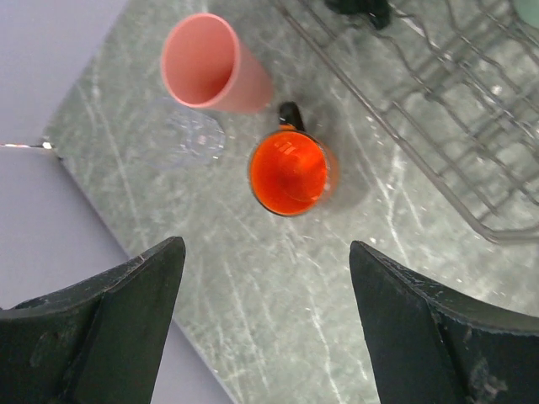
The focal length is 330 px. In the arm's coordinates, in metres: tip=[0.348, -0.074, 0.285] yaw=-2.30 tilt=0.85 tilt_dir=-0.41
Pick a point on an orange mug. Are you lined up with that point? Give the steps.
Orange mug: at (292, 168)
Going straight down, the gripper lands at: (350, 204)
Error right in the picture ≈ -0.071 m
Error up in the picture ≈ 0.044 m
Picture right, in the arm's axes = (cos(yaw), sin(yaw)) = (cos(-2.30), sin(-2.30)) = (-0.666, -0.746)
Picture up, in the arm's axes = (-sin(yaw), cos(yaw)) = (0.746, -0.666)
Move = error right × picture right + error up × picture up = -0.071 × (-0.666, -0.746) + 0.044 × (0.746, -0.666) = (0.080, 0.024) m
Target = tip + move = (0.348, -0.074) + (0.080, 0.024) = (0.428, -0.050) m
Distance to move = √(0.080² + 0.024²) = 0.084 m
Lined up (within 0.02 m)? 0.084 ≥ 0.02, so no
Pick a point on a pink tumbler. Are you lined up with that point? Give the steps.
Pink tumbler: at (210, 71)
Going straight down, the gripper lands at: (350, 204)
Error right in the picture ≈ -0.155 m
Error up in the picture ≈ 0.158 m
Picture right, in the arm's axes = (cos(yaw), sin(yaw)) = (cos(-2.30), sin(-2.30)) = (-0.666, -0.746)
Picture up, in the arm's axes = (-sin(yaw), cos(yaw)) = (0.746, -0.666)
Move = error right × picture right + error up × picture up = -0.155 × (-0.666, -0.746) + 0.158 × (0.746, -0.666) = (0.221, 0.010) m
Target = tip + move = (0.348, -0.074) + (0.221, 0.010) = (0.569, -0.064) m
Distance to move = √(0.221² + 0.010²) = 0.221 m
Lined up (within 0.02 m)? 0.221 ≥ 0.02, so no
